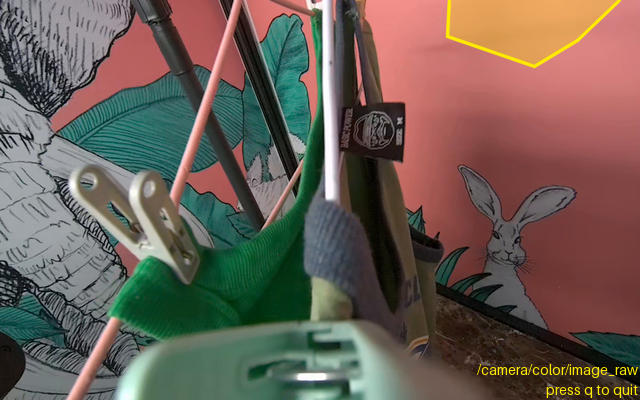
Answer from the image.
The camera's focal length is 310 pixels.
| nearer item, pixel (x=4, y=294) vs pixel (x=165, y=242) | pixel (x=165, y=242) |
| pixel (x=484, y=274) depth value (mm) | 608 |
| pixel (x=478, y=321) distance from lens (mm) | 598 |
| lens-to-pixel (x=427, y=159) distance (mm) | 560 |
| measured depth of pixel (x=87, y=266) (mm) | 586 |
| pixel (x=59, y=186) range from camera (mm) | 533 |
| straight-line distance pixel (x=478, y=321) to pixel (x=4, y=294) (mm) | 814 |
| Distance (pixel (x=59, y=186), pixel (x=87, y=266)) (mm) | 143 |
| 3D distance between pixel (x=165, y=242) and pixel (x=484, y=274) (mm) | 628 |
